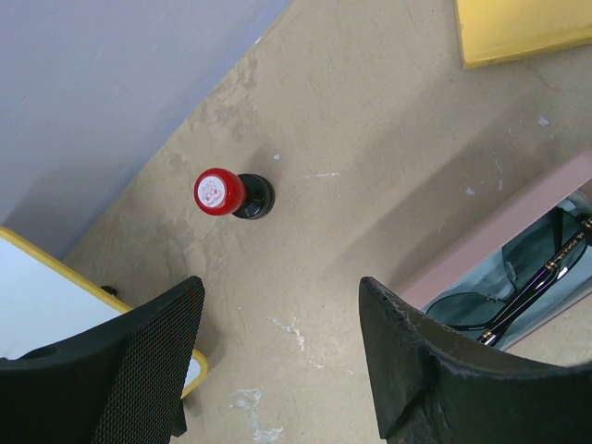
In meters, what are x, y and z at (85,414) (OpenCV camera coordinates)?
(-0.039, 0.034, 0.064)

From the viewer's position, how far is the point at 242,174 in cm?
31.2

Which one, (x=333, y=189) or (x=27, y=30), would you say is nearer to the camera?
(x=27, y=30)

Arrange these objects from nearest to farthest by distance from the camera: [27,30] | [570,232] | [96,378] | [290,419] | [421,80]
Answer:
1. [96,378]
2. [27,30]
3. [570,232]
4. [421,80]
5. [290,419]

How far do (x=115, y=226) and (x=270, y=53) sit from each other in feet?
0.784

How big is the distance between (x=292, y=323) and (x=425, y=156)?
18.2 centimetres

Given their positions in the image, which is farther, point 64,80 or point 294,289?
point 294,289

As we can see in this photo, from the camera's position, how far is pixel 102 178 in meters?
0.361

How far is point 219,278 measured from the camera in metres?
0.344

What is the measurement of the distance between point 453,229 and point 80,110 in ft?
1.020

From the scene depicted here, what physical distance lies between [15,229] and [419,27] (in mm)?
408

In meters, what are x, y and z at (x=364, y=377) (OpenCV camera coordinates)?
(0.054, 0.129, 0.303)

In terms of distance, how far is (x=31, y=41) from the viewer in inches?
8.67

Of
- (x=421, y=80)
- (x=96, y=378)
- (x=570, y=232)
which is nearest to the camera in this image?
(x=96, y=378)

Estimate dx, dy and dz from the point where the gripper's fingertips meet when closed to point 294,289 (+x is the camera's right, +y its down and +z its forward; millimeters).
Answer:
(3, 32, 173)

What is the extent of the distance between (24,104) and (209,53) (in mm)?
152

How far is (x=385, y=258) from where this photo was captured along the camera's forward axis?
0.978 feet

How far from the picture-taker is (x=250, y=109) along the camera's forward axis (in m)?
0.335

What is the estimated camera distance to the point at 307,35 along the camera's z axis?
0.319 metres

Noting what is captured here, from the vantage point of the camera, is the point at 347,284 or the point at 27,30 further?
the point at 347,284

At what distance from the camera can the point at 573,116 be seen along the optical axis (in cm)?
25.9

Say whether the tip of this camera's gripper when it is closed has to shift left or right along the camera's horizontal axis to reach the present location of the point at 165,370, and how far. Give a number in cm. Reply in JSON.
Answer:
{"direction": "left", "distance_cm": 3.1}

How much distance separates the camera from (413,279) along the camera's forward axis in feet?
0.922

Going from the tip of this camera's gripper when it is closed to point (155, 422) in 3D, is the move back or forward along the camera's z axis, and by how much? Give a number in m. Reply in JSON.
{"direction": "back", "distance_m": 0.052}

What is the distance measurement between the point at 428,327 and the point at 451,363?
2.7cm

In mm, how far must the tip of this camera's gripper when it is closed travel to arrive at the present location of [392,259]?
170

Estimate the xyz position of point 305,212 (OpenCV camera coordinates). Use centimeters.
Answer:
(0.4, -1.1, 31.9)
